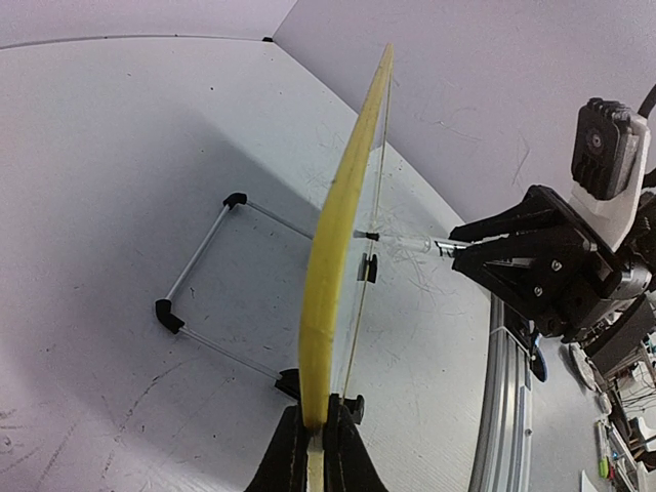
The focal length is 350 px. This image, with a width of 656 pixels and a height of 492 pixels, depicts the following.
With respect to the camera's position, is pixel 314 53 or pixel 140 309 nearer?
pixel 140 309

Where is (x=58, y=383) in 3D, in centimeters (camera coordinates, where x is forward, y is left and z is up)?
(15.0, 15.0, -8.3)

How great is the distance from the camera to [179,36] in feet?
1.741

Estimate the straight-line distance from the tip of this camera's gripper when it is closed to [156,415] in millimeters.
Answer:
140

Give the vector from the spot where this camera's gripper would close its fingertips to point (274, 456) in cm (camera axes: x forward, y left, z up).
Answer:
(-2.9, 1.0, 0.5)

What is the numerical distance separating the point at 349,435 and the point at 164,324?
0.589 feet

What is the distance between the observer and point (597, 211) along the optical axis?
163 millimetres

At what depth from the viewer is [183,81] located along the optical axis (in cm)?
41.1

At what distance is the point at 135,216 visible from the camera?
0.253m

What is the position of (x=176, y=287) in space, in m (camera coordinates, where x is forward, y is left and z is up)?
(0.240, 0.105, -0.035)

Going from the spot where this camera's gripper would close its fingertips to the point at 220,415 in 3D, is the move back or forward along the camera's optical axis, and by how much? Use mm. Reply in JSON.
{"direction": "forward", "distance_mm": 108}

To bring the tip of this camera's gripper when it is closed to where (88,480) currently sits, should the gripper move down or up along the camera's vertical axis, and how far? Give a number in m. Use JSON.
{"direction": "down", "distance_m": 0.078}

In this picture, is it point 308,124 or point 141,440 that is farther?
point 308,124

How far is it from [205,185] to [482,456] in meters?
0.414

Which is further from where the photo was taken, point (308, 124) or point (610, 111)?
point (308, 124)

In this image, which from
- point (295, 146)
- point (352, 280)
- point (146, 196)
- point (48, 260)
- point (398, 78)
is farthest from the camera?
point (398, 78)

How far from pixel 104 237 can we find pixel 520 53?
764 mm

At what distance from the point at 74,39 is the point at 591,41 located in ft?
3.023

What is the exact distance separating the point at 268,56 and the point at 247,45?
49 mm

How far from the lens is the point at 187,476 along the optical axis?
0.163 metres

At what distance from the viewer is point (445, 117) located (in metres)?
0.685

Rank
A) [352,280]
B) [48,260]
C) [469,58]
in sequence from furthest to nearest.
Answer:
1. [469,58]
2. [352,280]
3. [48,260]

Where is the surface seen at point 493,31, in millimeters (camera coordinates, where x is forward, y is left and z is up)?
(568, -358, 428)

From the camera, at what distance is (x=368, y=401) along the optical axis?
0.912ft

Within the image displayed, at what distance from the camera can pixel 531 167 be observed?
2.100 feet

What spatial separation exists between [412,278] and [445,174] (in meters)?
0.379

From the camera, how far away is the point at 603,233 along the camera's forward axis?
6.64 inches
